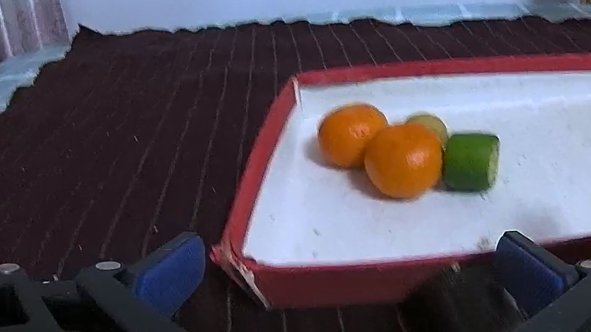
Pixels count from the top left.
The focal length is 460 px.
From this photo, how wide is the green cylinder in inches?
Roughly 1.2 inches.
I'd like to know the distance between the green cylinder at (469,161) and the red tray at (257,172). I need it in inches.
Roughly 4.3 inches.
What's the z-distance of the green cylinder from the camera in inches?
Roughly 9.2 inches.
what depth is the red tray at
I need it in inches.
Roughly 9.3 inches.
